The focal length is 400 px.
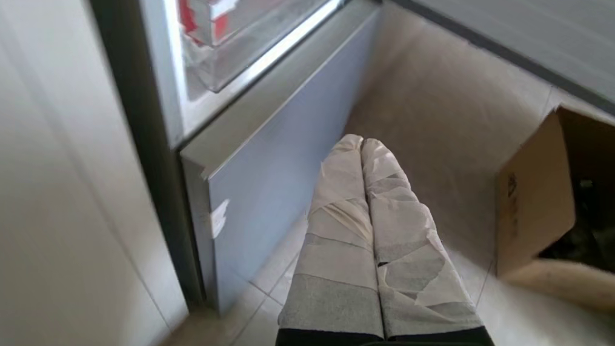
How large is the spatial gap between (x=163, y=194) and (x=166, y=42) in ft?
0.840

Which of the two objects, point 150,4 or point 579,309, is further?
point 579,309

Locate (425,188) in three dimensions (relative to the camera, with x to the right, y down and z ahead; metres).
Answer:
(0.455, 0.060, 1.519)

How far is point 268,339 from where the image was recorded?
3.724 feet

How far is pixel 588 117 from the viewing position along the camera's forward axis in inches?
48.82

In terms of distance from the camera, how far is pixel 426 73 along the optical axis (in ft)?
6.186

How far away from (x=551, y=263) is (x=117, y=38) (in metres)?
1.255

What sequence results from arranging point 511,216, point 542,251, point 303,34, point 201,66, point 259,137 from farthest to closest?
point 511,216, point 542,251, point 303,34, point 259,137, point 201,66

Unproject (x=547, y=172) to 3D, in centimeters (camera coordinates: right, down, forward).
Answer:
(78.5, -0.2, 125.8)

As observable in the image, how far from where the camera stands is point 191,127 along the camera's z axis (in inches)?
20.70

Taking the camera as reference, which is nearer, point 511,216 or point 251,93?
point 251,93

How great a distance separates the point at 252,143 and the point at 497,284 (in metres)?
1.126

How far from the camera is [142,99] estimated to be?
1.411 ft

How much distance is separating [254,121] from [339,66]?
0.267 m

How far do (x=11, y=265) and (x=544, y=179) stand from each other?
1.376 meters

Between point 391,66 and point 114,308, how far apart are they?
160.5 centimetres

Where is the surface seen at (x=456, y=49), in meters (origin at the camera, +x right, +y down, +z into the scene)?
(0.768, -0.637, 2.010)

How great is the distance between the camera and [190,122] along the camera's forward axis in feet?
1.706

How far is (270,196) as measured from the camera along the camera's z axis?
2.681ft

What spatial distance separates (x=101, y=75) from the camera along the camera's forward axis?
37.7cm

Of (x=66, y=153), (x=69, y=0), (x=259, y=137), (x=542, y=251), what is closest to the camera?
(x=69, y=0)

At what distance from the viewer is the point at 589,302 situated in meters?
1.286
